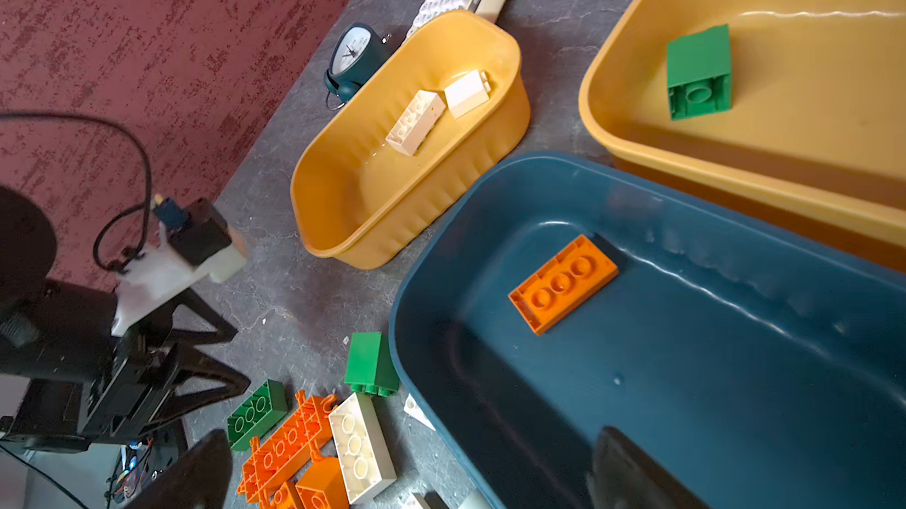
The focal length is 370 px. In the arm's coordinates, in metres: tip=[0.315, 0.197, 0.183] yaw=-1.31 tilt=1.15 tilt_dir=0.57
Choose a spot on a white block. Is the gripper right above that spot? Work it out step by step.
White block: at (365, 463)
Going straight down, the gripper lands at: (567, 486)
Offset right in the image ≈ -0.136 m
Offset up in the image ≈ 0.015 m
Image right, in the arm's axes = (cos(yaw), sin(yaw)) = (cos(-1.31), sin(-1.31)) = (0.258, -0.966)
Image up, in the arm's axes = (-sin(yaw), cos(yaw)) = (0.966, 0.258)
Move = offset right × image right + offset up × image up = -0.136 × (0.258, -0.966) + 0.015 × (0.966, 0.258) = (-0.021, 0.135) m
New position = tip + move = (0.315, 0.197) + (-0.021, 0.135) = (0.294, 0.332) m
Distance to move = √((-0.021)² + 0.135²) = 0.137 m
Lined up (within 0.02 m)? 0.137 ≥ 0.02, so no
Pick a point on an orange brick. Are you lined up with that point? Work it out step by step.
Orange brick: at (570, 278)
Going straight down, the gripper lands at: (567, 486)
Offset right in the image ≈ 0.030 m
Offset up in the image ≈ 0.109 m
Image right, in the arm's axes = (cos(yaw), sin(yaw)) = (cos(-1.31), sin(-1.31)) = (0.258, -0.966)
Image up, in the arm's axes = (-sin(yaw), cos(yaw)) = (0.966, 0.258)
Move = offset right × image right + offset up × image up = 0.030 × (0.258, -0.966) + 0.109 × (0.966, 0.258) = (0.113, -0.001) m
New position = tip + move = (0.315, 0.197) + (0.113, -0.001) = (0.428, 0.196) m
Distance to move = √(0.113² + (-0.001)²) = 0.113 m
Lined up (within 0.02 m)? 0.113 ≥ 0.02, so no
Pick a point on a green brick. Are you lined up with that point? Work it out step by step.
Green brick: at (369, 371)
Going straight down, the gripper lands at: (567, 486)
Offset right in the image ≈ -0.127 m
Offset up in the image ≈ 0.072 m
Image right, in the arm's axes = (cos(yaw), sin(yaw)) = (cos(-1.31), sin(-1.31)) = (0.258, -0.966)
Image up, in the arm's axes = (-sin(yaw), cos(yaw)) = (0.966, 0.258)
Move = offset right × image right + offset up × image up = -0.127 × (0.258, -0.966) + 0.072 × (0.966, 0.258) = (0.037, 0.141) m
New position = tip + move = (0.315, 0.197) + (0.037, 0.141) = (0.352, 0.338) m
Distance to move = √(0.037² + 0.141²) = 0.146 m
Lined up (within 0.02 m)? 0.146 ≥ 0.02, so no
